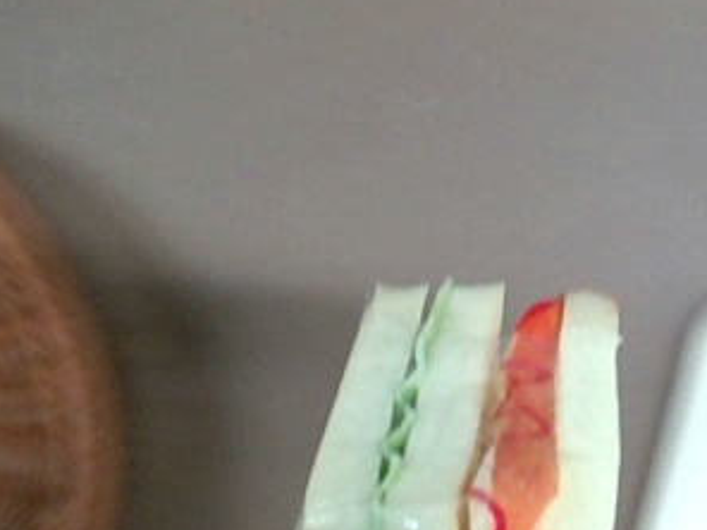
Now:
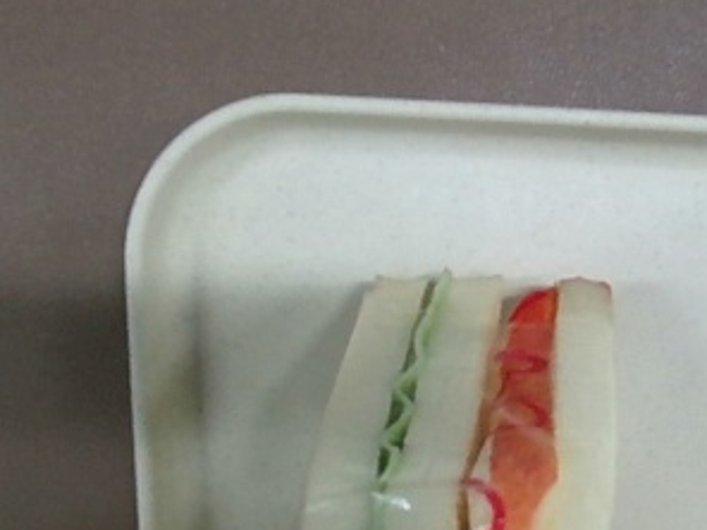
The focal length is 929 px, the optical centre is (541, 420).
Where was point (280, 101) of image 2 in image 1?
out of view
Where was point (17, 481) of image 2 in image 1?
hidden
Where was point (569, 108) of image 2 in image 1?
out of view
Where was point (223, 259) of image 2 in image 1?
out of view
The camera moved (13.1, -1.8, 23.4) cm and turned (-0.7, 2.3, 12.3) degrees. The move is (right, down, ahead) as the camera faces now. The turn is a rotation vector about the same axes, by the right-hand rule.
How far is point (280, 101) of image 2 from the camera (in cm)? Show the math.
Same point in image 1: out of view, so can't triangulate
Depth by eye ≈ 19.3 cm
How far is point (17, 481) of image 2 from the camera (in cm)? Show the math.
Same point in image 1: hidden, so can't triangulate
Depth by eye ≈ 20.4 cm
